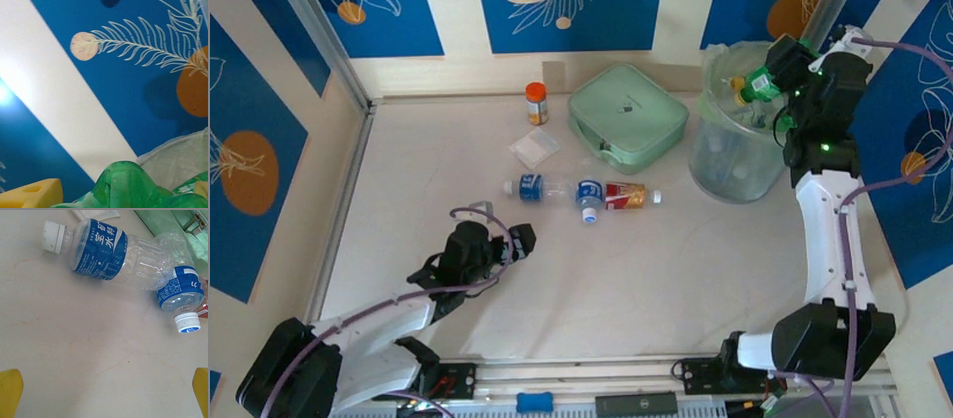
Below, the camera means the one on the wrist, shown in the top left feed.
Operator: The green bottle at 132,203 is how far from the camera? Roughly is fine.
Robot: About 65 mm
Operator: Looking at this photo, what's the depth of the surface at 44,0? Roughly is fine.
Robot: About 367 mm
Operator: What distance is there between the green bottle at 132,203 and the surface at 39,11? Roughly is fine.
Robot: About 374 mm
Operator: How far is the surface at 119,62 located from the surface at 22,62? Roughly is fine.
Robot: About 173 mm
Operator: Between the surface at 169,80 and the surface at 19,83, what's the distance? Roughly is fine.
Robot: About 288 mm
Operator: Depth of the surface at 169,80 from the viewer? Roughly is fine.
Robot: About 437 mm
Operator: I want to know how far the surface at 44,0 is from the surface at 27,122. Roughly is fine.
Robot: About 229 mm
